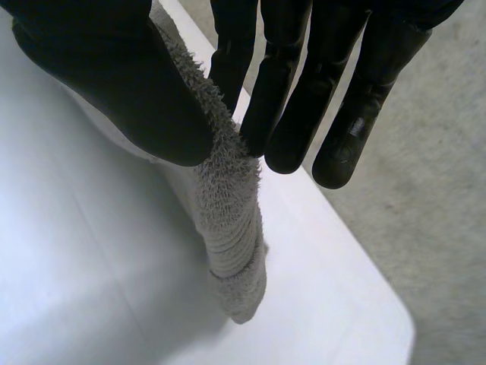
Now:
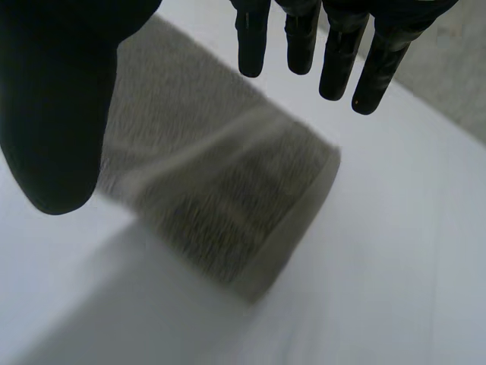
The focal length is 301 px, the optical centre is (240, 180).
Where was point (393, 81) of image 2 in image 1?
[347, 229]
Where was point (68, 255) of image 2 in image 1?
[38, 341]
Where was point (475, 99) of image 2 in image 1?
[404, 267]
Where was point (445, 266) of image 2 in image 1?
out of view
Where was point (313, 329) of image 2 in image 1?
out of view
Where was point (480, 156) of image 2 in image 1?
[394, 317]
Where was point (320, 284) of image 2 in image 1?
out of view
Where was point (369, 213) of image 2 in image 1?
[266, 355]
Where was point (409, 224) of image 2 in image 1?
out of view
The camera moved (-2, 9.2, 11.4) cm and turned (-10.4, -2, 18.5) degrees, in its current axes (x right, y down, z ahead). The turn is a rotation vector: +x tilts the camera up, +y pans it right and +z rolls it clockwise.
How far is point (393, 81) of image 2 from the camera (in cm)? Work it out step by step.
In image 1: (347, 229)
Lens distortion: small
Without the rotation = (347, 229) rotated by (10.4, 2, -18.5) degrees = (360, 137)
Parallax in y = 137 − 81 = 56 px
Pixels from centre = 137 − 180 = -43 px
Depth = (focal length × move down − pixels from centre × move ahead) / parallax = (301 × 9.2 − (-43) × 11.4) / 56 = (2769.2 − (-490.2)) / 56 = 3259.4 / 56 = 58.2 cm
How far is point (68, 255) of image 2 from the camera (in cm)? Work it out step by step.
In image 1: (38, 341)
Lens distortion: small
Without the rotation = (38, 341) rotated by (10.4, 2, -18.5) degrees = (116, 322)
Parallax in y = 322 − 255 = 67 px
Pixels from centre = 322 − 180 = 142 px
Depth = (focal length × move down − pixels from centre × move ahead) / parallax = (301 × 9.2 − 142 × 11.4) / 67 = (2769.2 − 1618.8) / 67 = 1150.4 / 67 = 17.2 cm
